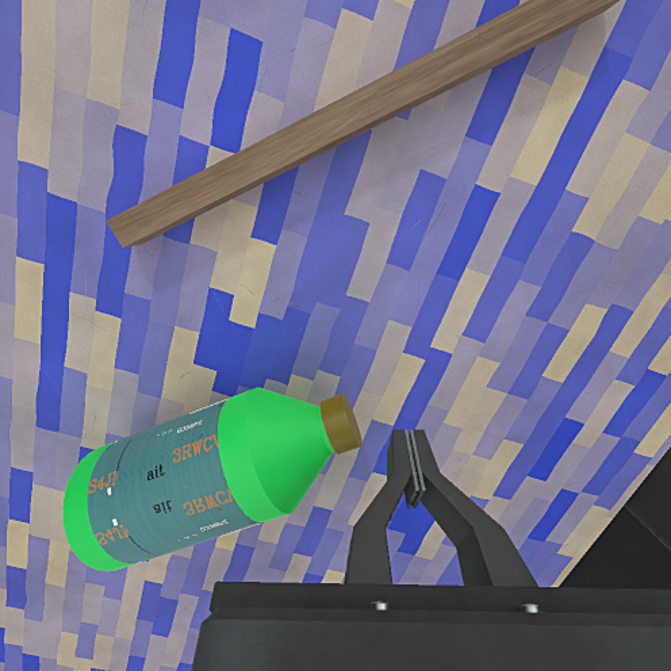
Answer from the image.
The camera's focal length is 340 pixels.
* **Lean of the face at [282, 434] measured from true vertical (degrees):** 36 degrees
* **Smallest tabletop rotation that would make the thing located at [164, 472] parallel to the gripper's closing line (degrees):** 24 degrees
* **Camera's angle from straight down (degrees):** 20 degrees
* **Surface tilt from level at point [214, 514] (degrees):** 3 degrees
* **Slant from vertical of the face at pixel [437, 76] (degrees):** 90 degrees
